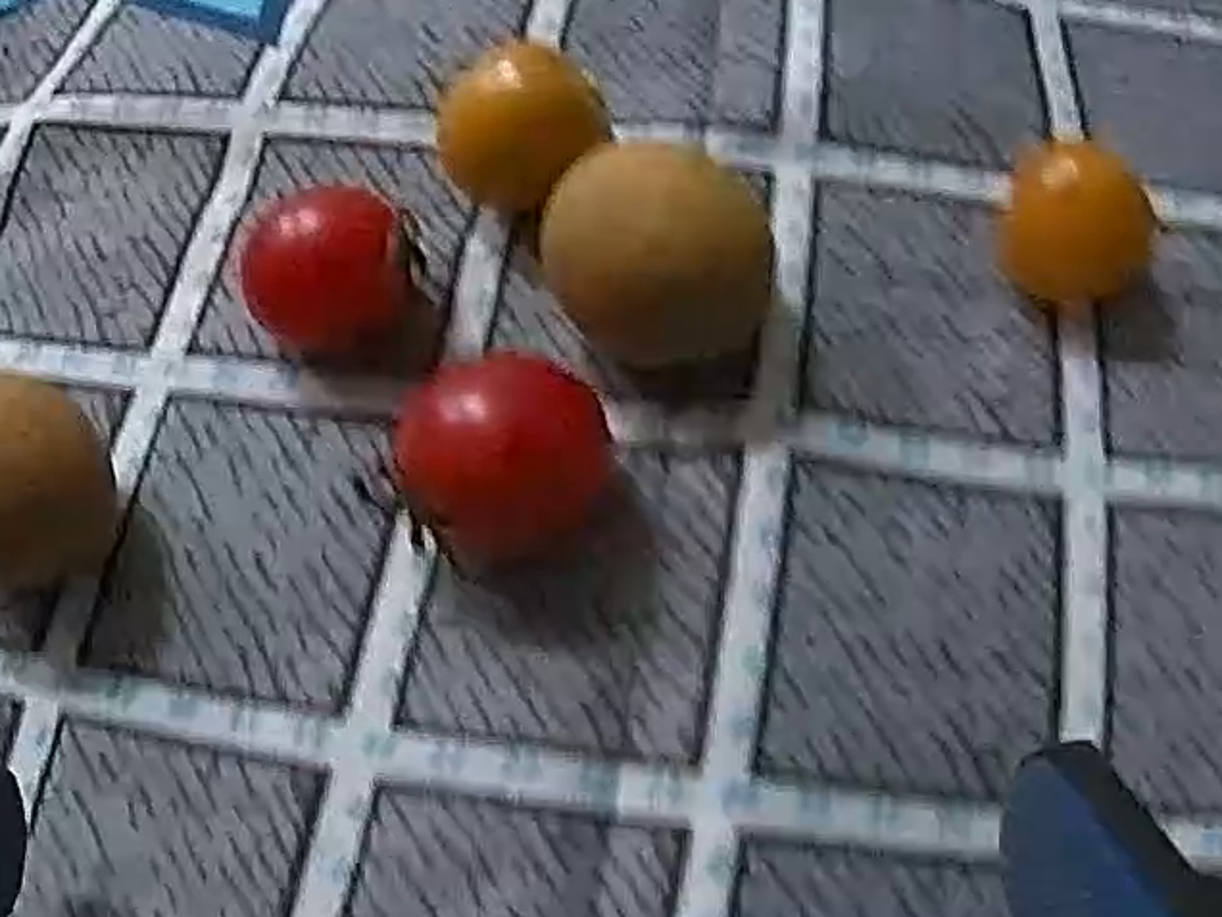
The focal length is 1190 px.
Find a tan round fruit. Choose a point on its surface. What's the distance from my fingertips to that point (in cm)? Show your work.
Where the fingertips would meet: pixel (519, 751), depth ≈ 12.9 cm
Tan round fruit: pixel (650, 233), depth ≈ 12.7 cm
Forward = object depth − fingertip depth = 12.7 − 12.9 = -0.2 cm
Right of the fingertips ≈ 1.4 cm
Down from the fingertips ≈ -5.7 cm
Distance = √(forward² + right² + down²) = √((-0.2)² + 1.4² + (-5.7)²) = 5.9 cm
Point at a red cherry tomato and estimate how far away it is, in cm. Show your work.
Location: (500, 450)
Edge pixels: (400, 489), (608, 420)
Size in the image = √((608 − 400)² + (489 − 420)²) = 219 px
Actual size ≈ 2.3 cm
Depth = focal length × actual size / size in the image = 1190 × 2.3 / 219 = 12.5 cm
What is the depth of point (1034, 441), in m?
0.131
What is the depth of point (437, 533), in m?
0.125
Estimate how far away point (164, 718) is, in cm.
12.7
